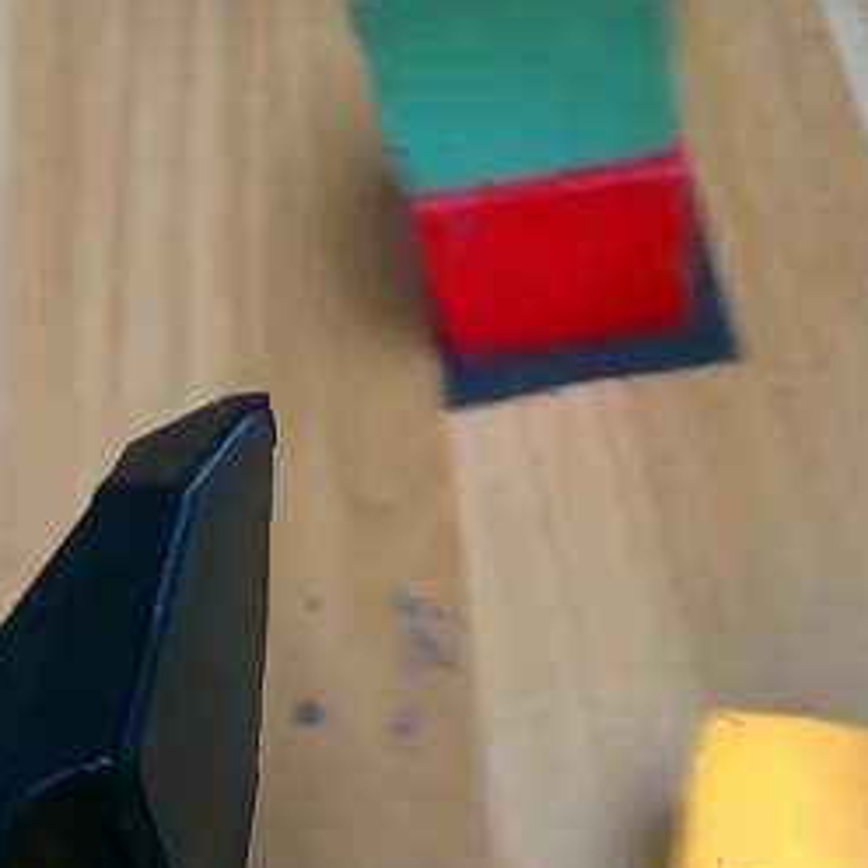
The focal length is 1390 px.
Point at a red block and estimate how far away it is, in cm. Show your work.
Location: (575, 257)
Opposite edges: (428, 284), (690, 238)
Apparent span = √((690 - 428)² + (284 - 238)²) = 266 px
Physical span ≈ 4.1 cm
Depth = focal length × physical span / apparent span = 1390 × 4.1 / 266 = 21.4 cm
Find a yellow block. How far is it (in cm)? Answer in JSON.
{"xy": [862, 824], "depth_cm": 14.2}
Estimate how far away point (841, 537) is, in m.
0.207
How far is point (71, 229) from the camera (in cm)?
26.1
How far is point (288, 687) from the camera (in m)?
0.205
